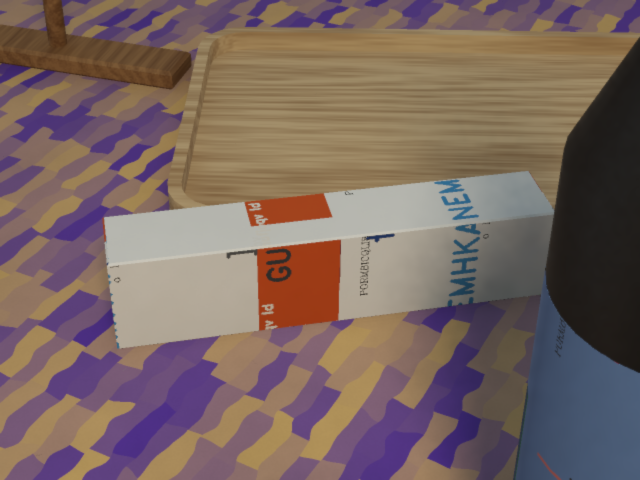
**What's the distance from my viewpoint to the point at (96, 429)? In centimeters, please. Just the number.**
46.3

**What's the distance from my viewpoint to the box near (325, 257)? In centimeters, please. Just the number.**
49.5

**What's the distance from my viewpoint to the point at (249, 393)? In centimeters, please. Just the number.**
48.1

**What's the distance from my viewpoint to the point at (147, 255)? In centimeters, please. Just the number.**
48.0

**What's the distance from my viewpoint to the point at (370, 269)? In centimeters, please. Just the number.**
50.4

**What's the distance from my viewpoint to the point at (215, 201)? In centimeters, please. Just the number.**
58.8

